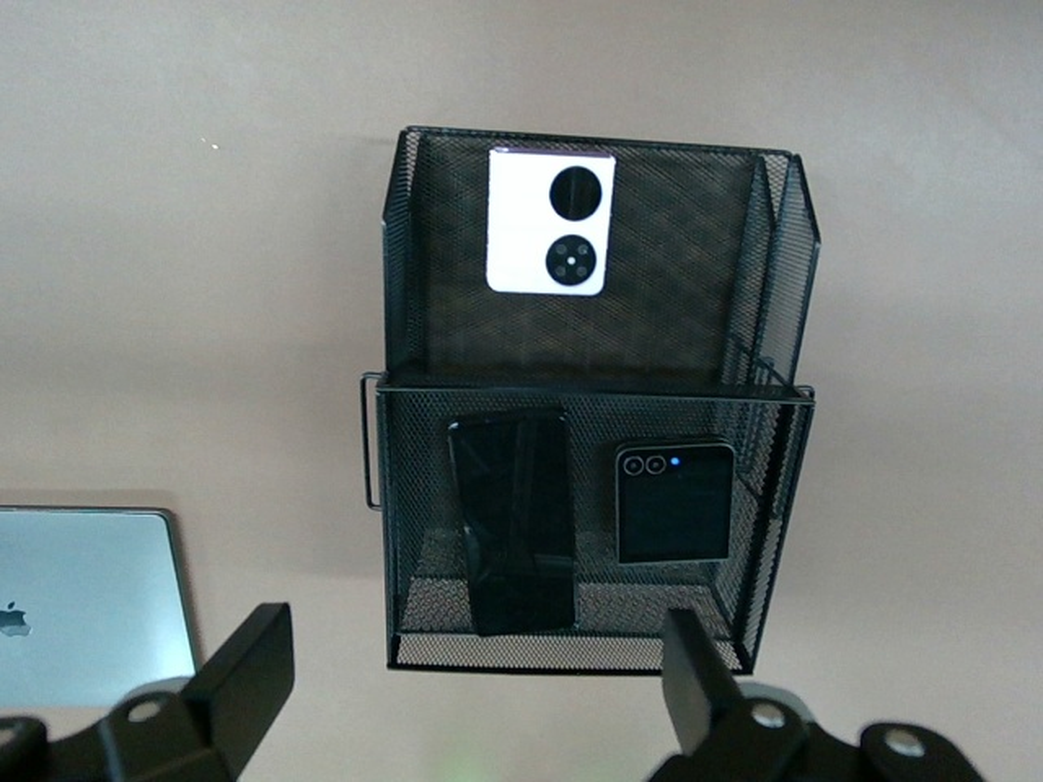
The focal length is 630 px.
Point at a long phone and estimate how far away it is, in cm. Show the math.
Position in the image: (514, 520)
Edges: (461, 527), (573, 516)
Apparent size = sqrt((573 - 461)^2 + (527 - 516)^2) = 113 px
Actual size: about 6.9 cm
Depth = focal length * actual size / apparent size = 630 * 6.9 / 113 = 38.5 cm
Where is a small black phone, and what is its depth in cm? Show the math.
Position in the image: (675, 502)
Edges: (616, 505), (730, 501)
Apparent size = sqrt((730 - 616)^2 + (505 - 501)^2) = 114 px
Actual size: about 7.0 cm
Depth = focal length * actual size / apparent size = 630 * 7.0 / 114 = 38.7 cm
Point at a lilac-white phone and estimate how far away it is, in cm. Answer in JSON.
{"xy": [553, 219], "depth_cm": 38.1}
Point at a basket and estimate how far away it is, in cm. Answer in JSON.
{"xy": [786, 245], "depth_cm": 39.7}
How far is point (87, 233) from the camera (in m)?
0.46
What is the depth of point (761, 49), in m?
0.43
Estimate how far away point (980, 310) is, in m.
0.50
